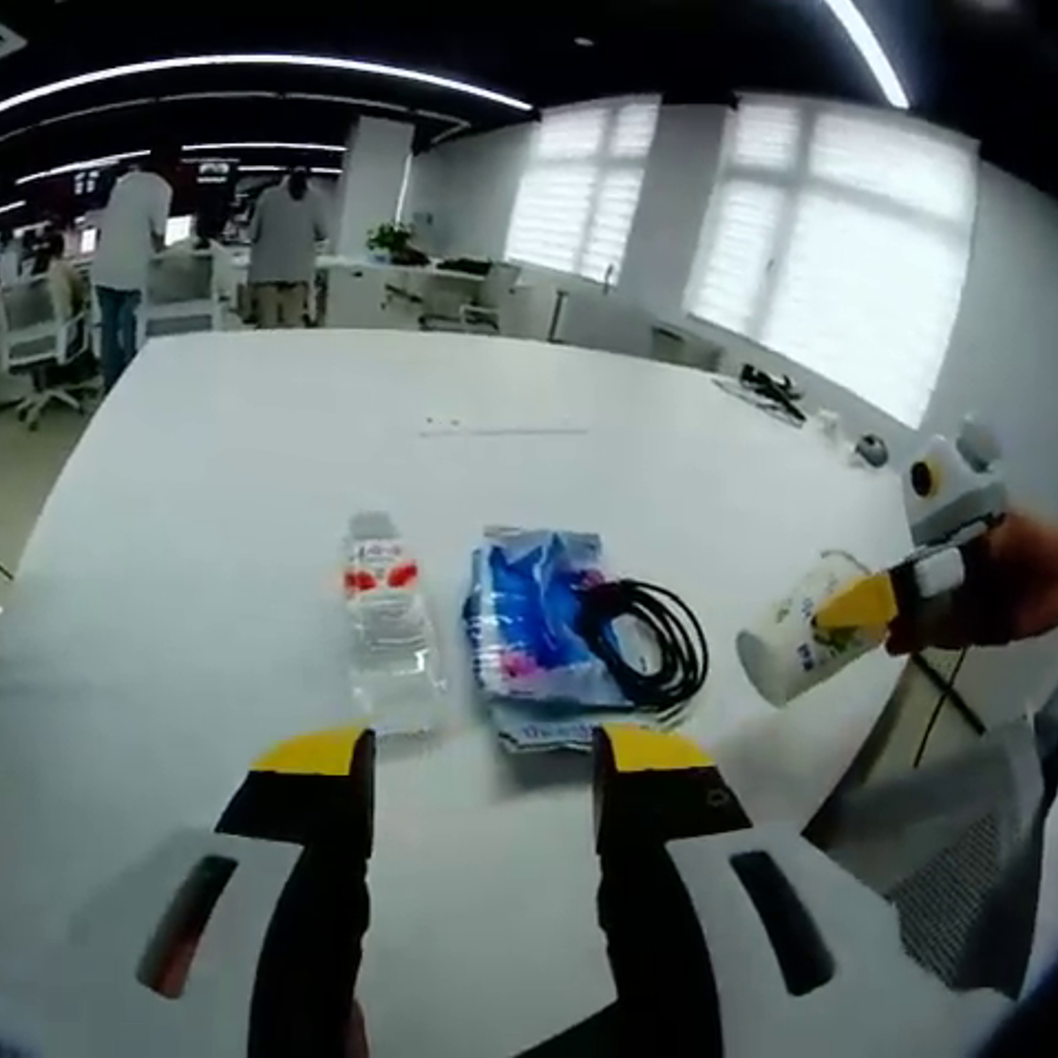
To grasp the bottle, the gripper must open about 46 mm.
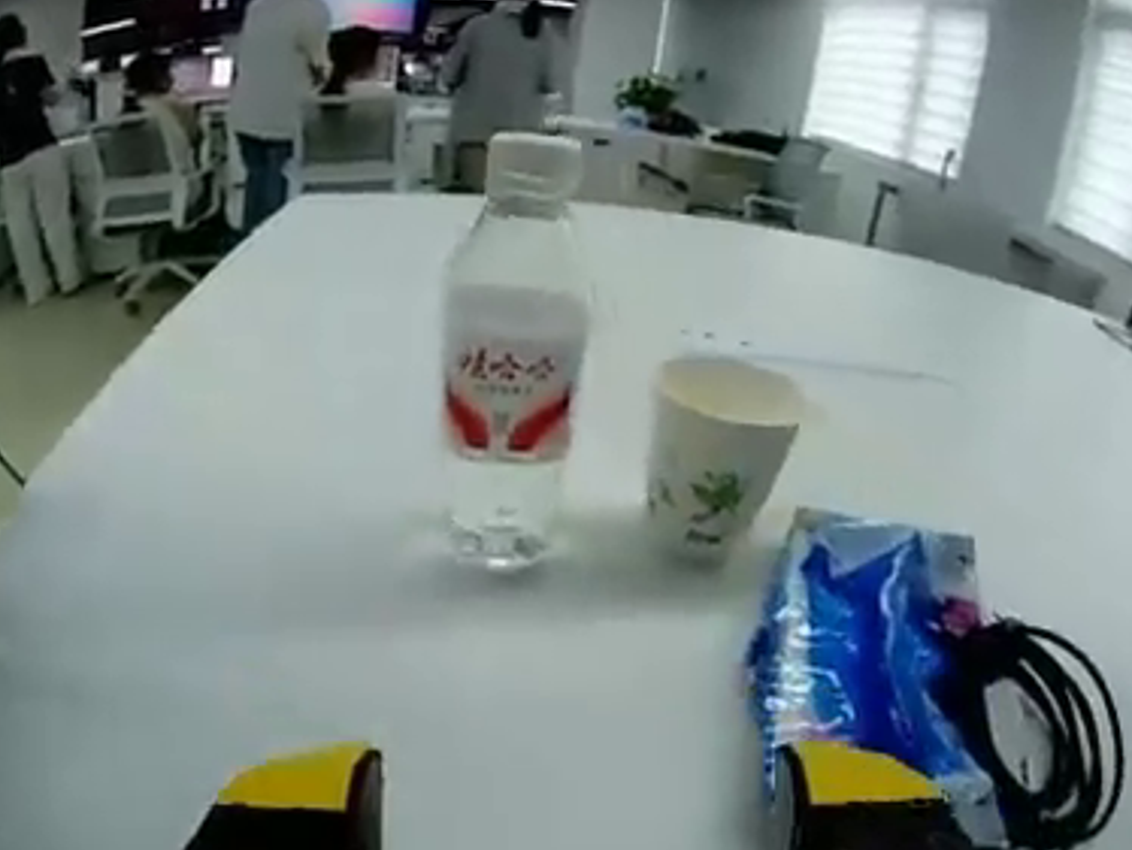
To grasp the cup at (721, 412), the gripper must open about 58 mm.
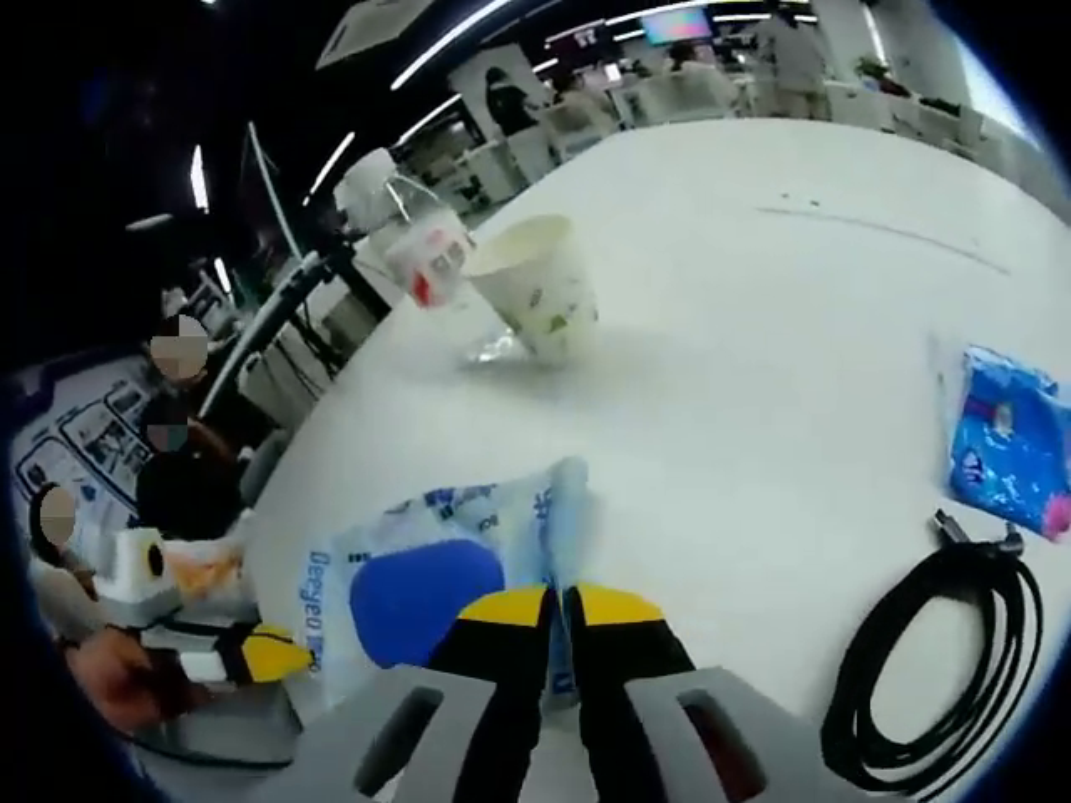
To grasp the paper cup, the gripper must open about 55 mm.
